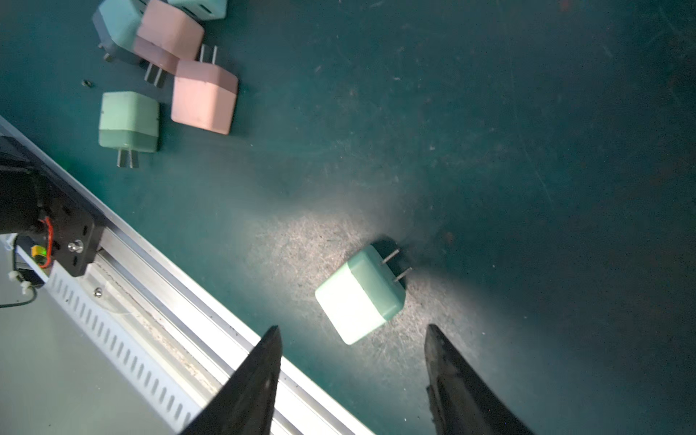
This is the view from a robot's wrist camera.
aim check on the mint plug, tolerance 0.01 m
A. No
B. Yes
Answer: A. No
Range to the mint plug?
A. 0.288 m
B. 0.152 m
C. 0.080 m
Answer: B. 0.152 m
